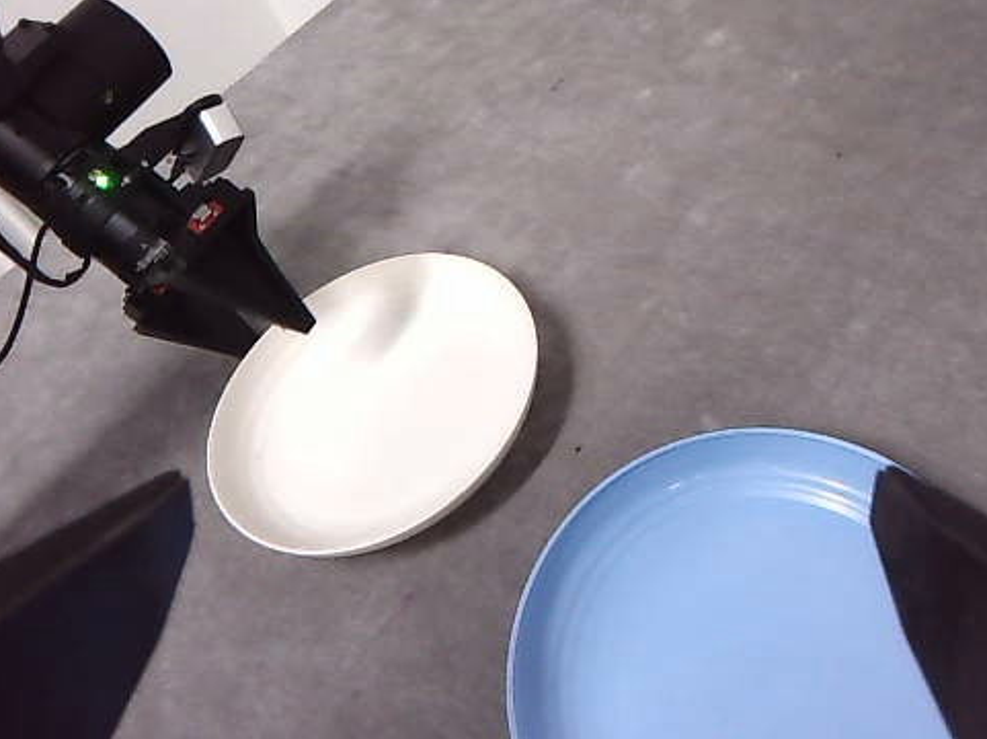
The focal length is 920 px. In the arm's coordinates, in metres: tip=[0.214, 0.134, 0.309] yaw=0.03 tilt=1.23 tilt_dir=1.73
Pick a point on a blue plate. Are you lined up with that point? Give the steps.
Blue plate: at (708, 627)
Spot straight below the gripper: below the picture
Offset right in the picture ~ -0.021 m
Offset up in the picture ~ 0.118 m
Picture right, in the arm's axes = (cos(yaw), sin(yaw)) = (cos(0.03), sin(0.03)) = (1.000, 0.030)
Picture up, in the arm's axes = (-sin(yaw), cos(yaw)) = (-0.030, 1.000)
Move = offset right * picture right + offset up * picture up = -0.021 * (1.000, 0.030) + 0.118 * (-0.030, 1.000) = (-0.025, 0.117) m
Target = tip + move = (0.214, 0.134) + (-0.025, 0.117) = (0.189, 0.251) m
Length of the move = sqrt((-0.025)**2 + 0.117**2) = 0.120 m
Lined up (within 0.02 m)? 0.120 >= 0.02, so no
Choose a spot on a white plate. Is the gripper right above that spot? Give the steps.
White plate: at (358, 428)
Spot straight below the gripper: below the picture
Offset right in the picture ~ -0.199 m
Offset up in the picture ~ 0.259 m
Picture right, in the arm's axes = (cos(yaw), sin(yaw)) = (cos(0.03), sin(0.03)) = (1.000, 0.030)
Picture up, in the arm's axes = (-sin(yaw), cos(yaw)) = (-0.030, 1.000)
Move = offset right * picture right + offset up * picture up = -0.199 * (1.000, 0.030) + 0.259 * (-0.030, 1.000) = (-0.207, 0.253) m
Target = tip + move = (0.214, 0.134) + (-0.207, 0.253) = (0.007, 0.387) m
Length of the move = sqrt((-0.207)**2 + 0.253**2) = 0.327 m
Lined up (within 0.02 m)? 0.327 >= 0.02, so no
